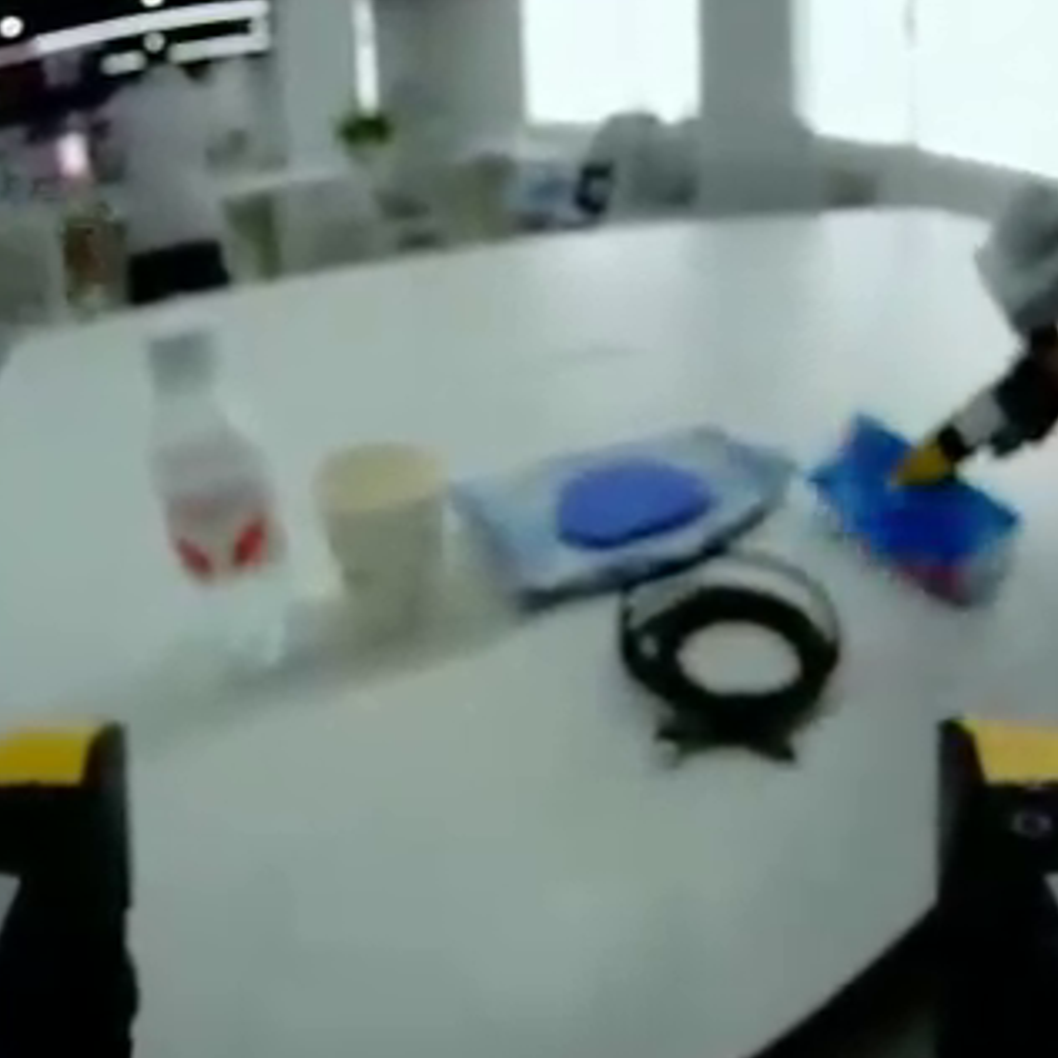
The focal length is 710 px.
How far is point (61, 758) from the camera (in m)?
0.079
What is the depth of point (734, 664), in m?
0.329
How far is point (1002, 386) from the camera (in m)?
0.330
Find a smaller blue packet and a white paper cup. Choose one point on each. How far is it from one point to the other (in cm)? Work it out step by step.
Smaller blue packet: pixel (945, 537), depth ≈ 36.2 cm
White paper cup: pixel (380, 493), depth ≈ 34.3 cm
Gap across the image ≈ 32.0 cm
Depth gap = 36.2 − 34.3 = 1.9 cm
Distance = √(gap across the image² + depth gap²) = √(32.0² + 1.9²) = 32.1 cm
